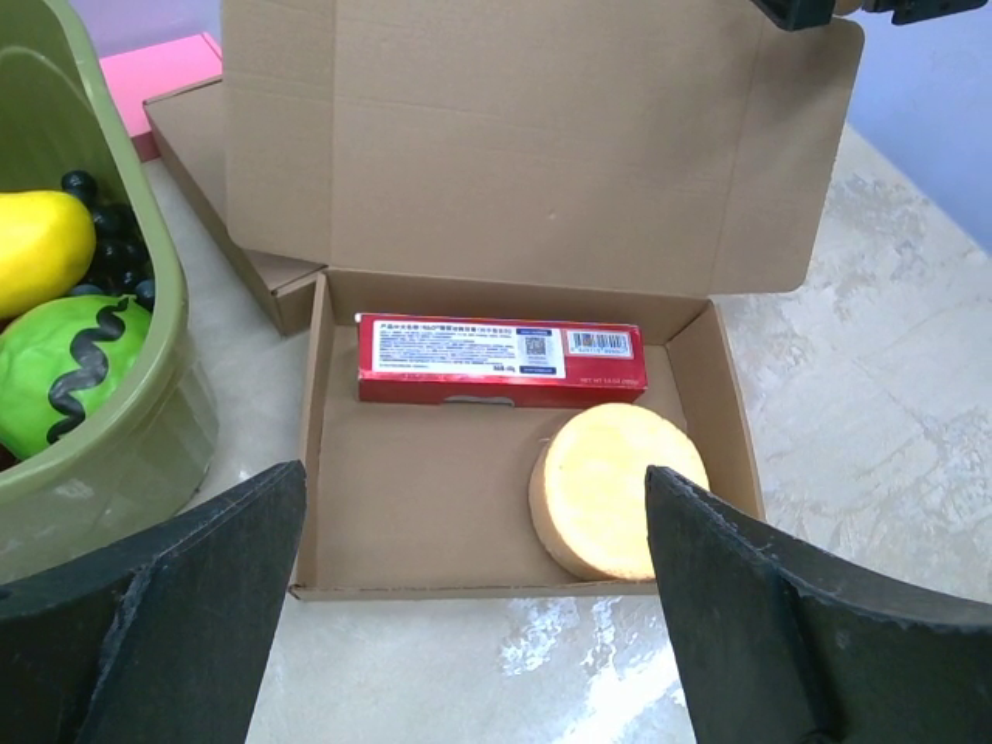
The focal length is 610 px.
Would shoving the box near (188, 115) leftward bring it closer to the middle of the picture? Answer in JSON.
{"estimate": "no"}

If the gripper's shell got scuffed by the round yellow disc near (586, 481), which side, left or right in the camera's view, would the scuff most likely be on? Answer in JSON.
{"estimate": "right"}

